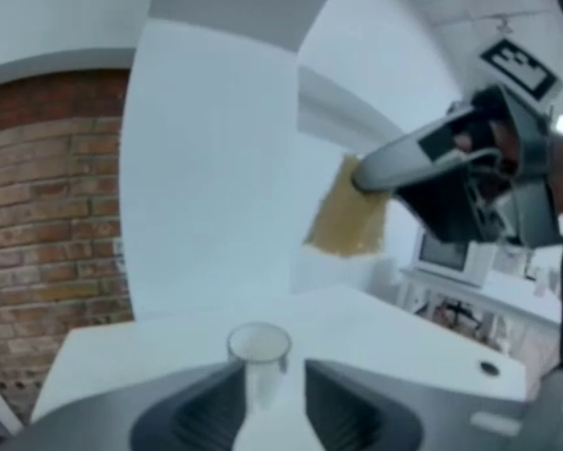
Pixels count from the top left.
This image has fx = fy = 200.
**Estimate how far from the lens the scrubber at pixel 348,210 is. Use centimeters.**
14.4 cm

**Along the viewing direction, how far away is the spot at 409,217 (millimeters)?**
1322 mm

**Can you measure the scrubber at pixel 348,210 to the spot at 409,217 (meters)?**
1.465 m

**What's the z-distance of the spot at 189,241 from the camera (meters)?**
0.402 m

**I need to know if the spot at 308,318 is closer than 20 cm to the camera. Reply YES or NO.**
NO

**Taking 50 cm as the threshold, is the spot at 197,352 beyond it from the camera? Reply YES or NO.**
NO

